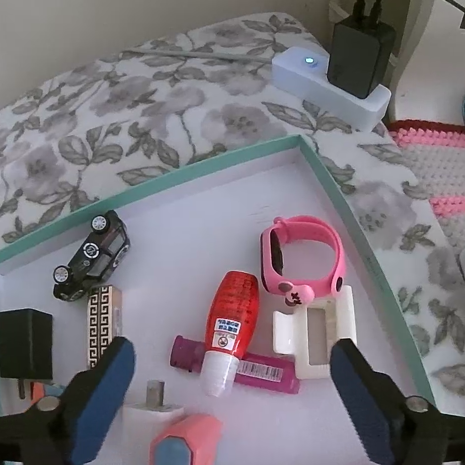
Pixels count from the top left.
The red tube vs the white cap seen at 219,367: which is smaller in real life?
the white cap

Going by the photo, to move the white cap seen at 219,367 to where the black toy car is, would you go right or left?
left

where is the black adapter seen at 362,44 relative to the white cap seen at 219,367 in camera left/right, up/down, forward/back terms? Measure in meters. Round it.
right: 0.11 m, then up: 0.22 m, then forward: 0.02 m

